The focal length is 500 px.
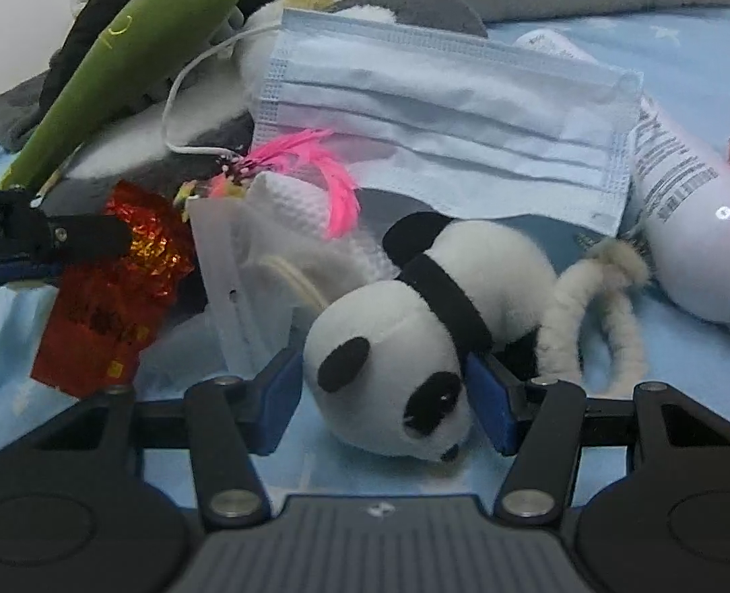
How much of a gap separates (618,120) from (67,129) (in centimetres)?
27.6

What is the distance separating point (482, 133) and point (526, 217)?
0.047 metres

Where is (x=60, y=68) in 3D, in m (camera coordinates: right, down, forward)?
(-0.342, -0.241, 0.436)

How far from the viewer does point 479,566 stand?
0.160 ft

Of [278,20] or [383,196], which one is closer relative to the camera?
[383,196]

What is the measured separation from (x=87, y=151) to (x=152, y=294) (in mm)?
93

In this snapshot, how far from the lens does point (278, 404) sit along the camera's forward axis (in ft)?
0.361

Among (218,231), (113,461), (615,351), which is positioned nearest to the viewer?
(113,461)

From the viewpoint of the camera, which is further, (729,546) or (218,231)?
(218,231)

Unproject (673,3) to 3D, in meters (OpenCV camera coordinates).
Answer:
(0.292, -0.269, 0.344)

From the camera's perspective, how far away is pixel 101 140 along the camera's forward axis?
23.5 cm

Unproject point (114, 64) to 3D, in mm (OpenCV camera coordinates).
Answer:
(-131, -115, 214)

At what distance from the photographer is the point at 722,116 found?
24.4 cm

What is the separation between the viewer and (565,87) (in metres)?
0.196

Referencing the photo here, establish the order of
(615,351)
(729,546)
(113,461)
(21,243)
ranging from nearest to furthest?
(729,546) → (113,461) → (21,243) → (615,351)

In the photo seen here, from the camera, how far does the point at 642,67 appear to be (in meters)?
0.302

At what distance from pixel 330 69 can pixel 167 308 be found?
0.138 m

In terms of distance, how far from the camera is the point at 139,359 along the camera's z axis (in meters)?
0.226

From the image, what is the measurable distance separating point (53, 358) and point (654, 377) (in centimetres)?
25.2

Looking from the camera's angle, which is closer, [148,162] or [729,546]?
[729,546]

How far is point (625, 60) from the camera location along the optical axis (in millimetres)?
313

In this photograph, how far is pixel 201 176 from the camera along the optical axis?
0.231m

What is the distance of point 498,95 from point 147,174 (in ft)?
0.564
